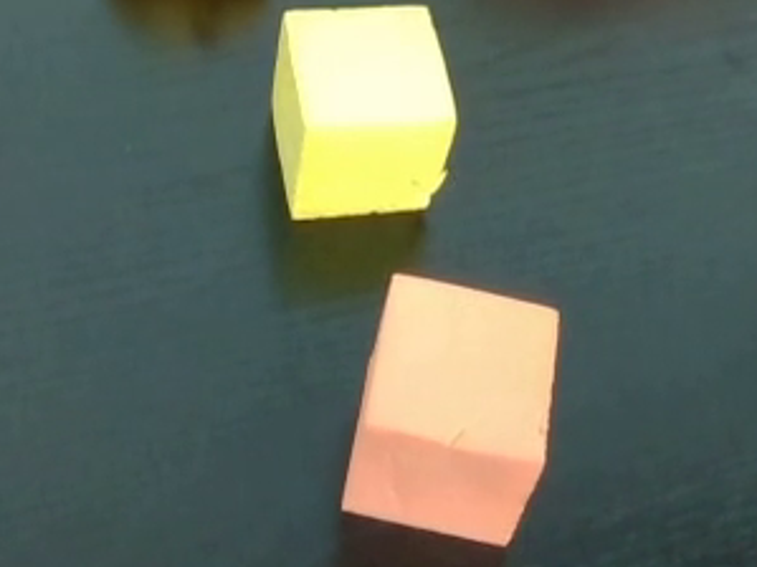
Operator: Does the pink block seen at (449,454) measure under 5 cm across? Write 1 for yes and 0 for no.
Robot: 1
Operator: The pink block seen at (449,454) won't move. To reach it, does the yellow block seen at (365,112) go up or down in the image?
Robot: down
